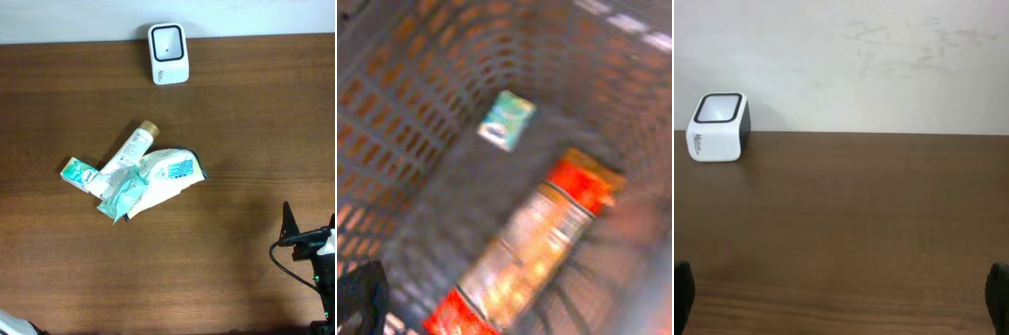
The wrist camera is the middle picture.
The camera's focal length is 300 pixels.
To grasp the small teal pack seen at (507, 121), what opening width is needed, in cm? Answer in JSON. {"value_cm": 5.5}
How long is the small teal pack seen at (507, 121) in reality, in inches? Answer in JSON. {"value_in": 3.1}
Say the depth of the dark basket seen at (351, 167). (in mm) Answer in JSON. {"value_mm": 294}
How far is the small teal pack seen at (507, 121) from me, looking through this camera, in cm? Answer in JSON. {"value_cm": 42.4}
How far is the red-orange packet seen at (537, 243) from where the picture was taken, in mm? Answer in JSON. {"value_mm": 371}
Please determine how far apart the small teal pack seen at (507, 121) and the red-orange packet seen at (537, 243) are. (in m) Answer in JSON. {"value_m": 0.172}
